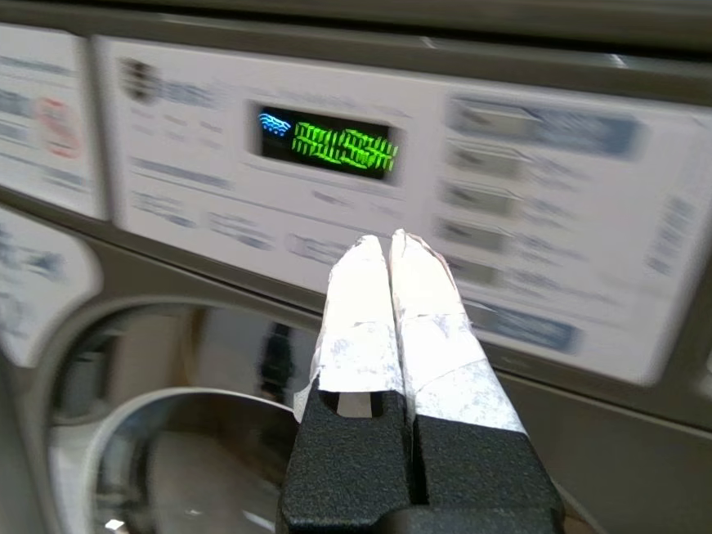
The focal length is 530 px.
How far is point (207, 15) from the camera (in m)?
0.259
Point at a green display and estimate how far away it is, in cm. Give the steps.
Pixel: (329, 144)
Edge pixels: (322, 168), (331, 116)
Size in pixels = √((331 - 322)² + (168 - 116)²) = 53 px
Physical size ≈ 2.4 cm
Depth = focal length · physical size / size in pixels = 530 · 2.4 / 53 = 24.0 cm
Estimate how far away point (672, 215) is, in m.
0.191
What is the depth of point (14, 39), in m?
0.316
